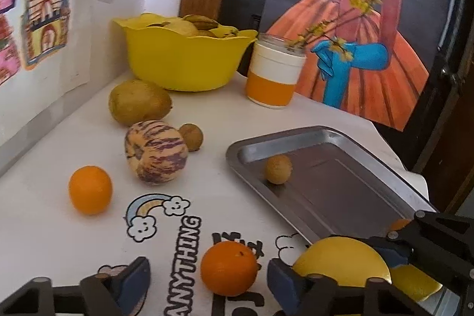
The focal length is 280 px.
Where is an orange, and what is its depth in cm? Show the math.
Location: (229, 268)
Opposite edges: (201, 259), (256, 278)
Size in pixels = √((256 - 201)² + (278 - 259)²) = 58 px
Actual size ≈ 3.3 cm
Distance = focal length · actual size / size in pixels = 280 · 3.3 / 58 = 15.9 cm
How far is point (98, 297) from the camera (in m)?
0.08
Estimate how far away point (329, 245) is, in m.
0.14
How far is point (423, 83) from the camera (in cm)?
64.9
